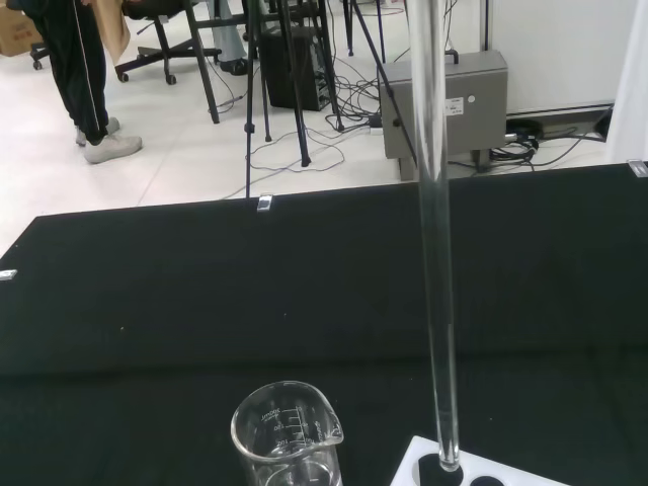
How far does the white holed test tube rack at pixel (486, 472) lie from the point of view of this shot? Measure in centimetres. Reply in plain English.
Relative to the camera, the white holed test tube rack at pixel (486, 472) sits at a depth of 47.1 centimetres.
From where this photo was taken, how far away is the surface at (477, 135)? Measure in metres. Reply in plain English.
The surface at (477, 135) lies at roughly 2.344 metres from the camera.
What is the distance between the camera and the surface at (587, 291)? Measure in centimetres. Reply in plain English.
From where the picture was taken, the surface at (587, 291) is about 63.2 centimetres away.
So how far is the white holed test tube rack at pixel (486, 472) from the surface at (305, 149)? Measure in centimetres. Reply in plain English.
In the real scene, the white holed test tube rack at pixel (486, 472) and the surface at (305, 149) are separated by 224.6 centimetres, point to point.
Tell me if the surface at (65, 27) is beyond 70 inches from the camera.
yes
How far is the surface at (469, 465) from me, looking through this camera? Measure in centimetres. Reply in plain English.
From the viewpoint of this photo, the surface at (469, 465) is 47.8 centimetres away.
